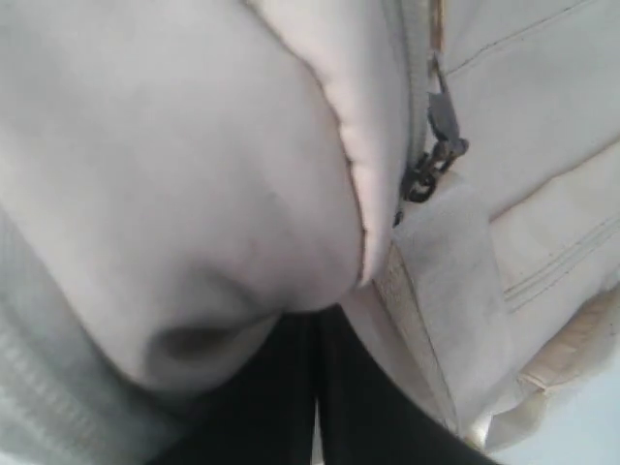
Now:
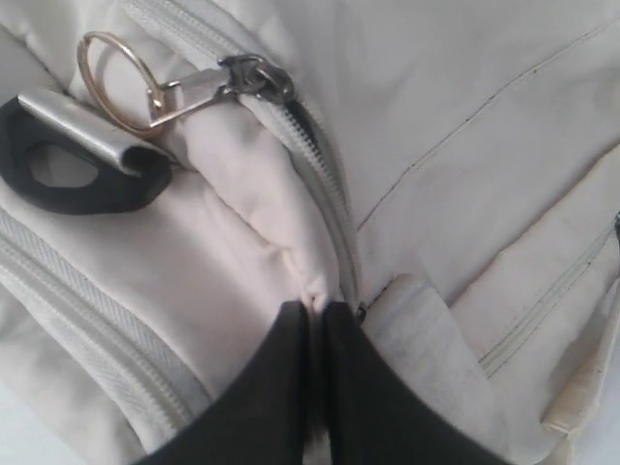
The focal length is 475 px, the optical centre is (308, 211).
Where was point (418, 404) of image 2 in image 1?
on the gripper
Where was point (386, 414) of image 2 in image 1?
on the gripper
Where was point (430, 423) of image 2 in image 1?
on the gripper
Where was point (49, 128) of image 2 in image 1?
out of view
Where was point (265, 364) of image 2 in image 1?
on the gripper
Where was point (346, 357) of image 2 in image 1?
on the gripper
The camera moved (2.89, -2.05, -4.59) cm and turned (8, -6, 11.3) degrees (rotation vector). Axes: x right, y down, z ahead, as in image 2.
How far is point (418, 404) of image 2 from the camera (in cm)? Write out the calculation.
In image 1: it moves with the camera, so can't triangulate
Depth: about 7.5 cm
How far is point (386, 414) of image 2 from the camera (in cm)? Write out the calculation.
In image 1: it moves with the camera, so can't triangulate
Depth: about 7.1 cm
